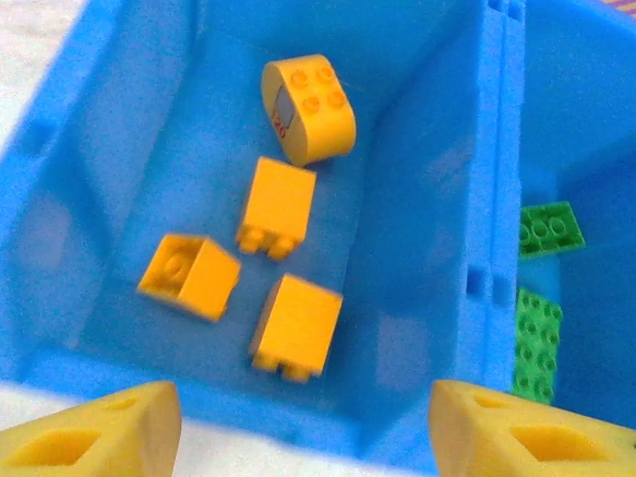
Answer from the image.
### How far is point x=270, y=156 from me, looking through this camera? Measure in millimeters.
Roughly 260 millimeters

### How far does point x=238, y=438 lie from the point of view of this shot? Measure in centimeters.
Roughly 20.9 centimeters

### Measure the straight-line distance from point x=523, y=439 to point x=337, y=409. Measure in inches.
Roughly 5.6 inches

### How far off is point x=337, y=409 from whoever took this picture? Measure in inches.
Roughly 8.0 inches

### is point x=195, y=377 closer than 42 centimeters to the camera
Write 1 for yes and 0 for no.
1

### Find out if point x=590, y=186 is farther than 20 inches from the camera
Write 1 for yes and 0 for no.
0

